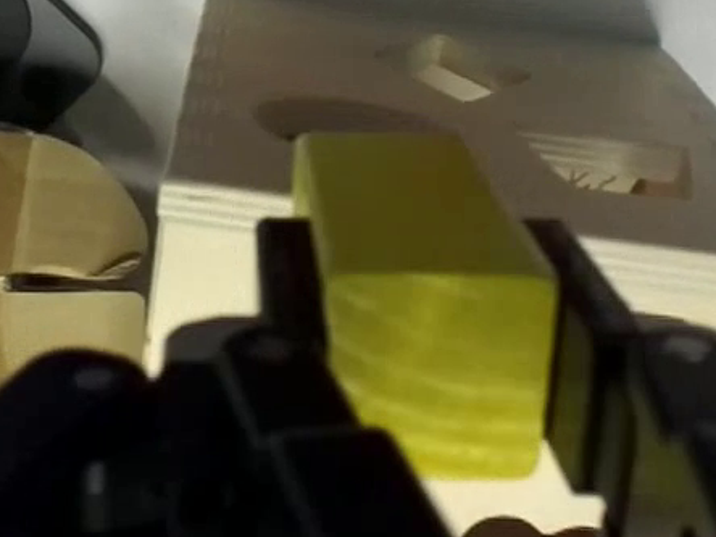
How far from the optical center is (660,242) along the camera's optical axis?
25.0 centimetres

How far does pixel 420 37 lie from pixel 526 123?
0.205 feet

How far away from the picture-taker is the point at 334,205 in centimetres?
16.3

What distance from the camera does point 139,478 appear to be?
0.117 m

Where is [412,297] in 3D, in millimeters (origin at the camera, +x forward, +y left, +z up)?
(148, -6, -3)

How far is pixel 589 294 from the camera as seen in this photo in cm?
14.9

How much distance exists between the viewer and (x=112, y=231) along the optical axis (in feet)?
1.056

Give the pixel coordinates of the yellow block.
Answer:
(431, 353)

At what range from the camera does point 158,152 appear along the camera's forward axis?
38.1 centimetres

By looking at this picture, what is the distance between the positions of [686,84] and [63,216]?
0.576 feet

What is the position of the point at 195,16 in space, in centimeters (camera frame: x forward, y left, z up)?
(35.8, 5.0, 7.8)

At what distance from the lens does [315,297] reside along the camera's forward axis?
14.5 cm

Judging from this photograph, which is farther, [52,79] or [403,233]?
[52,79]

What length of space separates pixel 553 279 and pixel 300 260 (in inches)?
1.22

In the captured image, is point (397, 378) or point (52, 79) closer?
point (397, 378)

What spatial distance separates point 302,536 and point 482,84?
23.5cm

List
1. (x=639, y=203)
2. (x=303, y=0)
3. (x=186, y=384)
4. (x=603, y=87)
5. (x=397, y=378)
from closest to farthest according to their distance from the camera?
(x=186, y=384) → (x=397, y=378) → (x=639, y=203) → (x=603, y=87) → (x=303, y=0)

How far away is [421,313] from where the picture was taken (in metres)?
0.149
